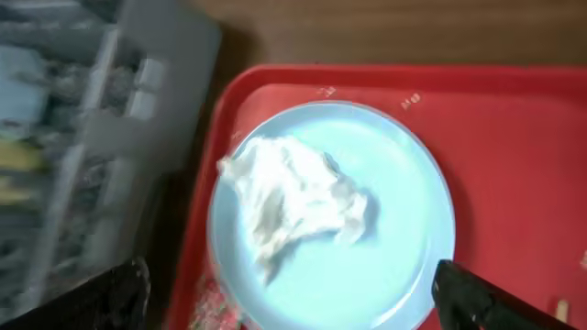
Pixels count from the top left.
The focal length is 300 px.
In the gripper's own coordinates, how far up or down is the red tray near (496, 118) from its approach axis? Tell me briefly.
About 0.6 inches up.

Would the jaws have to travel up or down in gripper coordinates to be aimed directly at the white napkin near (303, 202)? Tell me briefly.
It's down in the gripper's frame.

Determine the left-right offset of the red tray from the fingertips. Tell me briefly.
Something like 5.5 inches to the right.

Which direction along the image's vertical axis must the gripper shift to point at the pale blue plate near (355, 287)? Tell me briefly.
Nudge it down.

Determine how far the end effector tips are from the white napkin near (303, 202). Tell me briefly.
I estimate 6.0 inches.

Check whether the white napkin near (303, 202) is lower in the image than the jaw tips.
No.

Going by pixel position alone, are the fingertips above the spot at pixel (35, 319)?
Yes.

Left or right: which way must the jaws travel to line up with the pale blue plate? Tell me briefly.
Looks like right.

